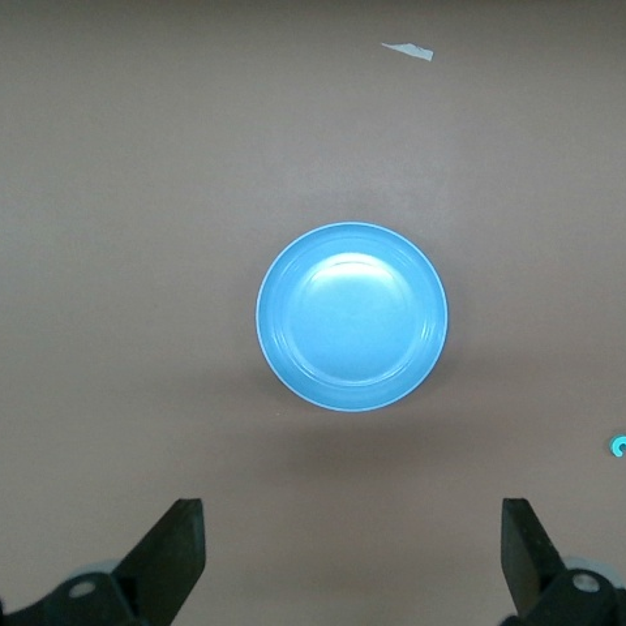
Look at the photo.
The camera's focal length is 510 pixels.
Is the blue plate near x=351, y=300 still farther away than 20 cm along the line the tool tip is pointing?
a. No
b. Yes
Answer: b. Yes
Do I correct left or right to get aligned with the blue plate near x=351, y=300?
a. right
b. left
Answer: b. left
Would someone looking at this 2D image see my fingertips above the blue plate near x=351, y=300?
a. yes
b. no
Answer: b. no
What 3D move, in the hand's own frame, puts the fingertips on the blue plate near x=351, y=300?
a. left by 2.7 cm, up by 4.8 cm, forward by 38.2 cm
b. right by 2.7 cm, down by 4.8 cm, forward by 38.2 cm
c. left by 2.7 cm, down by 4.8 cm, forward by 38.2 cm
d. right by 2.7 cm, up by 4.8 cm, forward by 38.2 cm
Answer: a. left by 2.7 cm, up by 4.8 cm, forward by 38.2 cm
